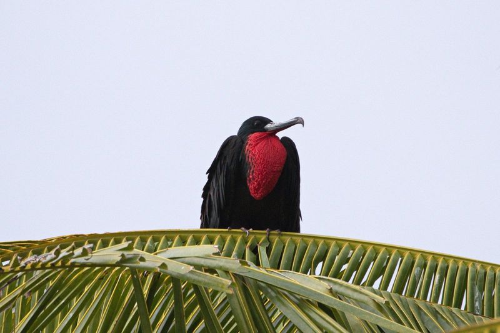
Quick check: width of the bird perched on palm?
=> 0.8 feet.
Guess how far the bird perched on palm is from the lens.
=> 9.0 feet.
